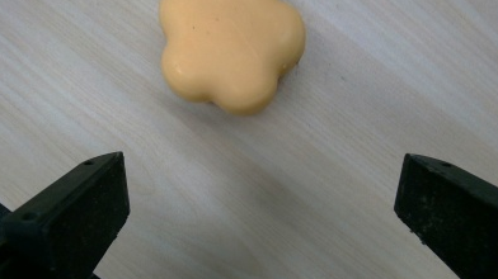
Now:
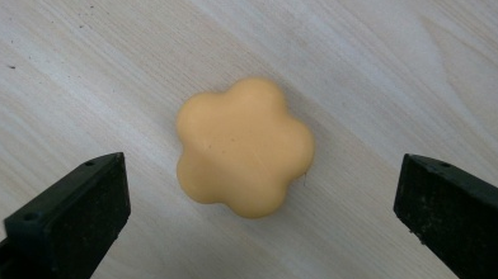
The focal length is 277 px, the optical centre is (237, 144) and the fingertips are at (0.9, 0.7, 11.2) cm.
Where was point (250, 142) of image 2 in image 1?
[235, 21]
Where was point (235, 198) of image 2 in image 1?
[223, 85]
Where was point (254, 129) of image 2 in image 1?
[239, 8]
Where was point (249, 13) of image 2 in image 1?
out of view
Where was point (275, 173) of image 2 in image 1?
[262, 54]
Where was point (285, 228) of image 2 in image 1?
[280, 142]
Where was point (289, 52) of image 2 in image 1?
out of view
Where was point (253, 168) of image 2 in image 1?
[239, 49]
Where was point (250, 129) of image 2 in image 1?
[235, 8]
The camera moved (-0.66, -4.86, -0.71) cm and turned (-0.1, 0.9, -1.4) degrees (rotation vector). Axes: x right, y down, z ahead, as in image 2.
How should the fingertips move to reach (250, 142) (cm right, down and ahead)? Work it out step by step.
Match in image 1: (235, 21)
Lens distortion: small
With the camera's turn undone = (235, 21) rotated by (0.1, -0.9, 1.4) degrees = (234, 20)
Parallax in y = 20 - 142 = -122 px
Pixels from centre = 20 - 144 = -124 px
Depth = (focal length · move down - pixels from centre · move ahead) / parallax = (277 · (-4.86) - (-124) · (-0.71)) / (-122) = (-1346.22 - 88.04) / (-122) = -1434.26 / (-122) = 11.8 cm
Right of the camera = (x - centre x) · depth / focal length = (250 - 237) · 11.8 / 277 = 0.6 cm
Down from the camera = (y - centre y) · depth / focal length = (142 - 144) · 11.8 / 277 = -0.1 cm
From the fingertips = (right, down, depth) - fingertips = (0.6, -0.1, 11.8) - (0.9, 0.7, 11.2) = (-0.3, -0.8, 0.6) cm
If I closed now, would that point be between the fingertips? maybe
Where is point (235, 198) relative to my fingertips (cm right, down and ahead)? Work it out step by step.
Match in image 1: (223, 85)
Lens distortion: small
With the camera's turn undone = (223, 85) rotated by (0.1, -0.9, 1.4) degrees = (220, 84)
Parallax in y = 84 - 198 = -114 px
Pixels from centre = 84 - 144 = -60 px
Depth = (focal length · move down - pixels from centre · move ahead) / parallax = (277 · (-4.86) - (-60) · (-0.71)) / (-114) = (-1346.22 - 42.6) / (-114) = -1388.82 / (-114) = 12.2 cm
Right of the camera = (x - centre x) · depth / focal length = (235 - 237) · 12.2 / 277 = -0.1 cm
Down from the camera = (y - centre y) · depth / focal length = (198 - 144) · 12.2 / 277 = 2.4 cm
From the fingertips = (right, down, depth) - fingertips = (-0.1, 2.4, 12.2) - (0.9, 0.7, 11.2) = (-1.0, 1.7, 1.0) cm
If I closed now, would that point be between the fingertips? no
